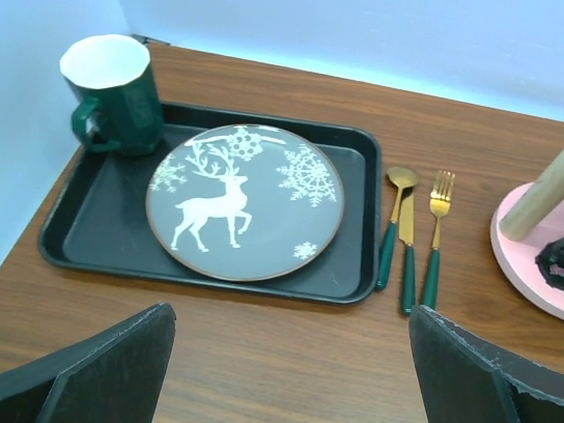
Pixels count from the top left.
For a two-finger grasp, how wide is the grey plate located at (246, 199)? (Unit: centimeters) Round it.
About 21 centimeters.
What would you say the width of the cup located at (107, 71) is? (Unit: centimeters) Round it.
About 7 centimeters.
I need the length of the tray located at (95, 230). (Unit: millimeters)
About 341 millimeters.
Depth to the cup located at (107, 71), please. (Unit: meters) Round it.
About 0.40 meters.
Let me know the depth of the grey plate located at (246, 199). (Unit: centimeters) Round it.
About 46 centimeters.
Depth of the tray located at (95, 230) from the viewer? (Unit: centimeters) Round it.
About 43 centimeters.
